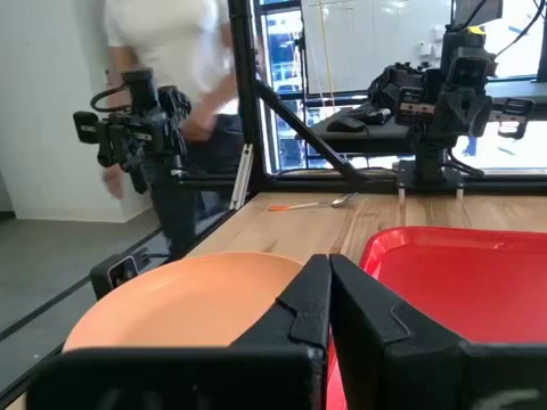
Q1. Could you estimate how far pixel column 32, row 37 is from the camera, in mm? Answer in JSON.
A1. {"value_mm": 2832}

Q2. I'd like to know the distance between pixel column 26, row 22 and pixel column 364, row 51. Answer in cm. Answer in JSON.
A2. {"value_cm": 260.7}

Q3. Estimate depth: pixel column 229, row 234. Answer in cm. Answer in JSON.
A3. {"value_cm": 62.2}

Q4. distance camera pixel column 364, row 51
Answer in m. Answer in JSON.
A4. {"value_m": 3.130}

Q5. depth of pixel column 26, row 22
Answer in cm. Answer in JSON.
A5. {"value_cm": 280.3}

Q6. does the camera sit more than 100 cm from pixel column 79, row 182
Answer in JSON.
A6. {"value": true}

